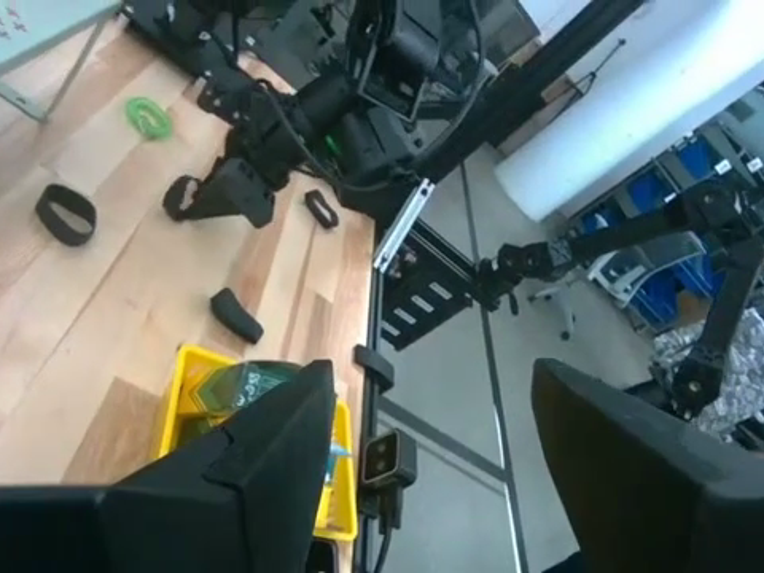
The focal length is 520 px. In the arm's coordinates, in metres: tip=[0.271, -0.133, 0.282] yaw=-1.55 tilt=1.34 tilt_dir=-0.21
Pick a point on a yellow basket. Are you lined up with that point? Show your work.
Yellow basket: at (199, 363)
Spot straight below the gripper: below the picture
Offset right in the picture ≈ 0.022 m
Offset up in the picture ≈ 0.178 m
Picture right, in the arm's axes = (cos(yaw), sin(yaw)) = (cos(-1.55), sin(-1.55)) = (0.021, -1.000)
Picture up, in the arm's axes = (-sin(yaw), cos(yaw)) = (1.000, 0.021)
Move = offset right × picture right + offset up × picture up = 0.022 × (0.021, -1.000) + 0.178 × (1.000, 0.021) = (0.178, -0.018) m
New position = tip + move = (0.271, -0.133) + (0.178, -0.018) = (0.449, -0.151) m
Length of the move = √(0.178² + (-0.018)²) = 0.179 m
Lined up (within 0.02 m)? 0.179 ≥ 0.02, so no
